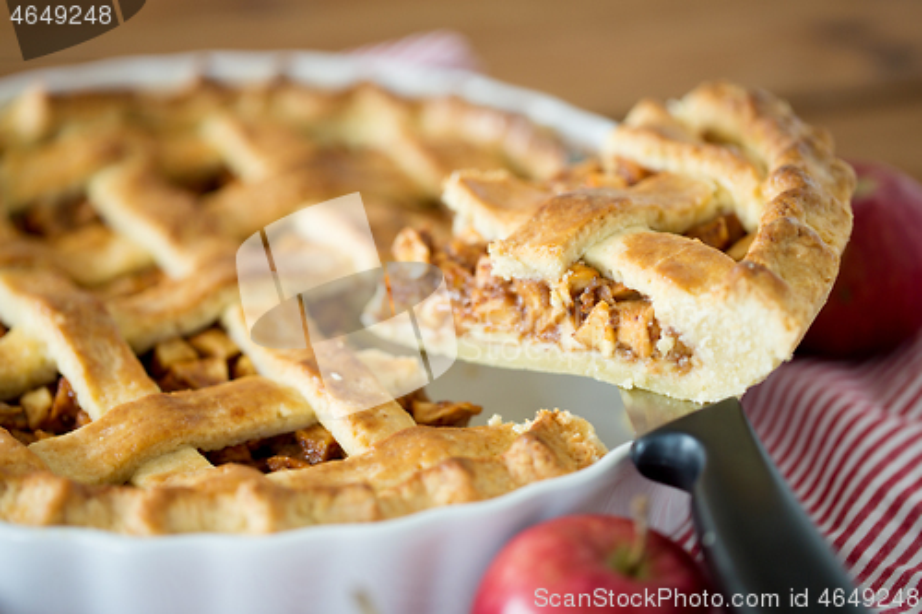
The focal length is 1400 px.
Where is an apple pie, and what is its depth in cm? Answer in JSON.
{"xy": [650, 249], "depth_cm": 31.7}
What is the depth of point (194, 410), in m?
0.309
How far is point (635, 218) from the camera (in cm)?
32.8
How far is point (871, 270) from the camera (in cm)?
40.0
